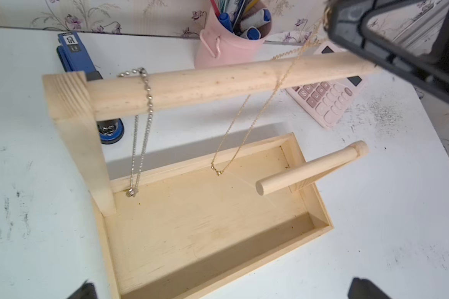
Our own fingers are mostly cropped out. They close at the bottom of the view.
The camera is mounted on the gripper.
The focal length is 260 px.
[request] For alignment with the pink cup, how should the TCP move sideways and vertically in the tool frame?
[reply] 0.6 cm to the left, 3.9 cm up
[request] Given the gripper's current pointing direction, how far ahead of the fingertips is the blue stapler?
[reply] 28.4 cm
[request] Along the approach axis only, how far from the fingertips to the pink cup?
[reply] 32.5 cm
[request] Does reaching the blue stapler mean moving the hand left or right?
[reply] left
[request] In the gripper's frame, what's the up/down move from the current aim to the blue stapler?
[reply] 3.3 cm up
